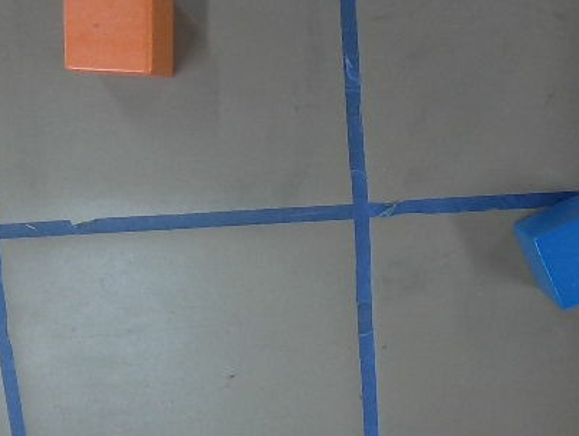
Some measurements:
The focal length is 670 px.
depth of the spot at (220, 78)
[cm] Return JSON. Answer: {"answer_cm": 43}
Say the depth of the spot at (211, 125). [cm] Return JSON. Answer: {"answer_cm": 43}
I want to know how far the spot at (549, 353) is from the camera. [cm] Return JSON. Answer: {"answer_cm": 44}
I need the actual distance from the spot at (532, 62) to the spot at (127, 82), not the on-screen one. [cm] Return JSON. Answer: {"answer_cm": 25}
Estimate the distance that separates the spot at (211, 125) and the spot at (549, 353). [cm] Return JSON. Answer: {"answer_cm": 27}
Any idea how far the spot at (367, 213) is from the spot at (516, 78), in cm? Return JSON. Answer: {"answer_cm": 13}
